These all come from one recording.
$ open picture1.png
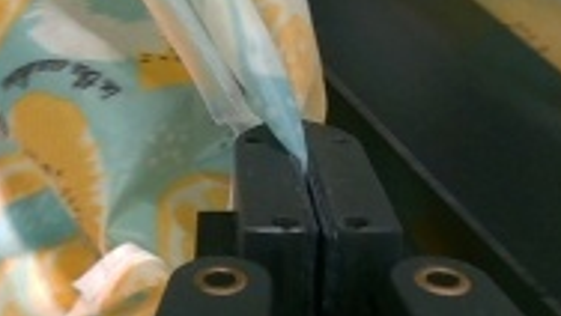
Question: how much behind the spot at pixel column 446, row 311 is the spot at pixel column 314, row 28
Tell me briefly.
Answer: Just about 8 cm.

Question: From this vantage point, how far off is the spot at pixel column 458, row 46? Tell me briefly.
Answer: 15 cm.

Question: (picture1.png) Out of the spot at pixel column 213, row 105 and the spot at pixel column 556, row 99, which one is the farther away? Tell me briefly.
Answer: The spot at pixel column 556, row 99 is deeper.

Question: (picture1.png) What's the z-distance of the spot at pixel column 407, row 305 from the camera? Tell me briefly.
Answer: It's 7 cm away.

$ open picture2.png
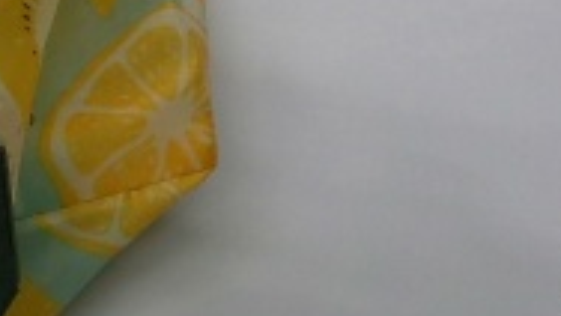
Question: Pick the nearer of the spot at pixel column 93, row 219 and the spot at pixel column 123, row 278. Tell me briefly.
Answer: Looks like the spot at pixel column 93, row 219.

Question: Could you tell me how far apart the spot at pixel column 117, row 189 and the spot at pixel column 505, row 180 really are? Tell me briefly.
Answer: Roughly 11 cm.

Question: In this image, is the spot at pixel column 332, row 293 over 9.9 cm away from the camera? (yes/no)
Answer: yes

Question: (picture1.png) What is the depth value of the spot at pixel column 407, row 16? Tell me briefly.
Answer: Depth: 16 cm.

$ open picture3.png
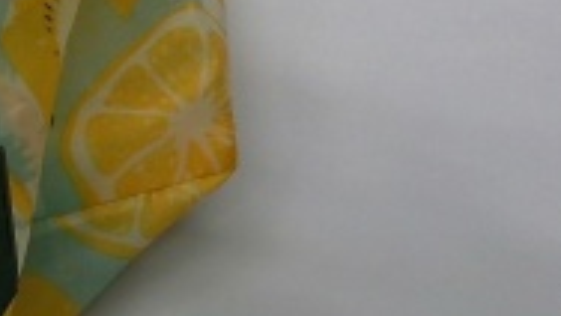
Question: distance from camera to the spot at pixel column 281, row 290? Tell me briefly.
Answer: I'd estimate 16 cm.

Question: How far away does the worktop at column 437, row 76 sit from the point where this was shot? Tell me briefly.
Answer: I'd estimate 20 cm.

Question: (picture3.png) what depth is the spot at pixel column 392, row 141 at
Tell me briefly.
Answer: Maybe 18 cm.

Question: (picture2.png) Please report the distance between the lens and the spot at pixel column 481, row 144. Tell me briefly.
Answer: Looks like 19 cm.

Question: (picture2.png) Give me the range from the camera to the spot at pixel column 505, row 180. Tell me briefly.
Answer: Roughly 19 cm.

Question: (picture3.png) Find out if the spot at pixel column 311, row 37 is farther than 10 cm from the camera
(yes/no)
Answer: yes

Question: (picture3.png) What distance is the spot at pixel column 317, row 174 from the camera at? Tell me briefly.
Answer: Somewhere near 18 cm.

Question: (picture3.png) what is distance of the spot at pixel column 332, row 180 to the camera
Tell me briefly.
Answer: Maybe 18 cm.

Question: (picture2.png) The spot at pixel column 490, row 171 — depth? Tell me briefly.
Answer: About 19 cm.

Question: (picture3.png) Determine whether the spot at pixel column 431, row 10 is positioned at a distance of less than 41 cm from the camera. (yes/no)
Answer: yes

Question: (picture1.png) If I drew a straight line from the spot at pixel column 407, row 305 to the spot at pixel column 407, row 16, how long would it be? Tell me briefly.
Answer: About 10 cm, straight-line.

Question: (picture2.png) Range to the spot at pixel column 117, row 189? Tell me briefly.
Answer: It's 13 cm away.

